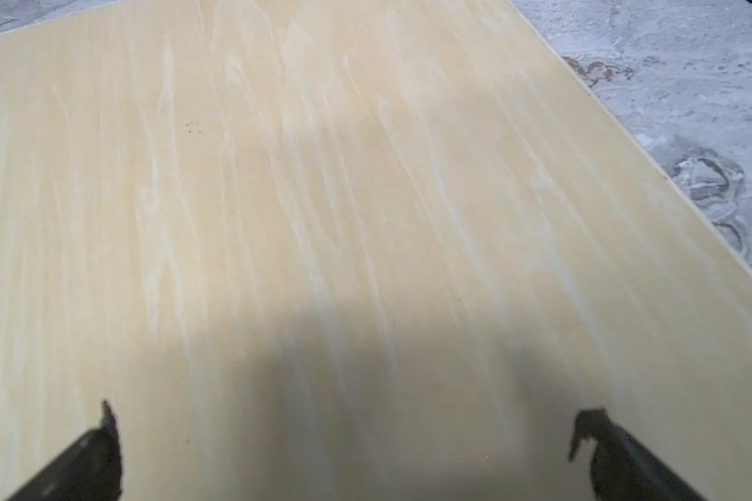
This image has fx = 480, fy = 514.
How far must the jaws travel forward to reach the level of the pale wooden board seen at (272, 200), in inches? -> about 4.0 inches
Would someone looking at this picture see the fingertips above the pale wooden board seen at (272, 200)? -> no
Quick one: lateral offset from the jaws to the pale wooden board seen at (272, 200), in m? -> left 0.034 metres
